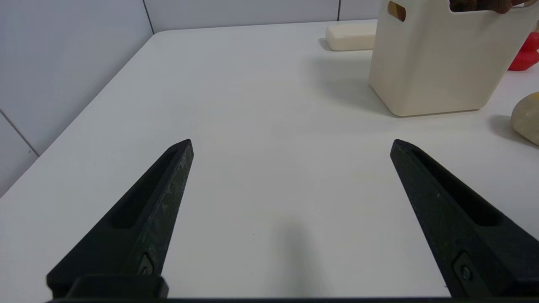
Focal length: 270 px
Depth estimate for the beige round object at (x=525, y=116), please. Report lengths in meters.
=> ~0.257 meters
